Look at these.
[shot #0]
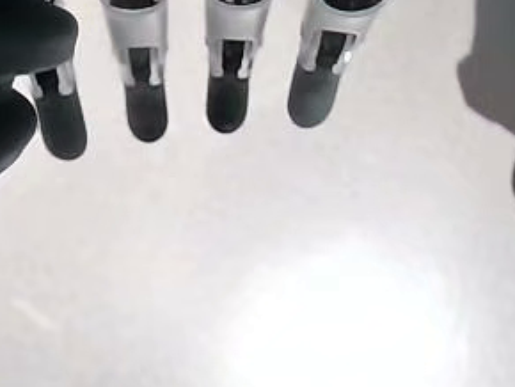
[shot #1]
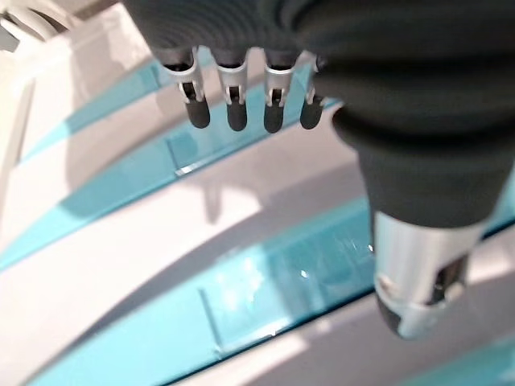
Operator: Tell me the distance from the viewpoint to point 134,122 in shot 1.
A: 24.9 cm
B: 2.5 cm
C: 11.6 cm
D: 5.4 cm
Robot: A
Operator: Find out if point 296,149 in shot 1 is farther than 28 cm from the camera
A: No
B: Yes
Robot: A
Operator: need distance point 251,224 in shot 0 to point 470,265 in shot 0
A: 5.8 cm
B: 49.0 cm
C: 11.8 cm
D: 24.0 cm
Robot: D
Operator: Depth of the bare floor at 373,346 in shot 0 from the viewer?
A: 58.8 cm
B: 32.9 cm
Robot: A
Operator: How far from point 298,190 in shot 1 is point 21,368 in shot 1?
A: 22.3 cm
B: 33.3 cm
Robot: A
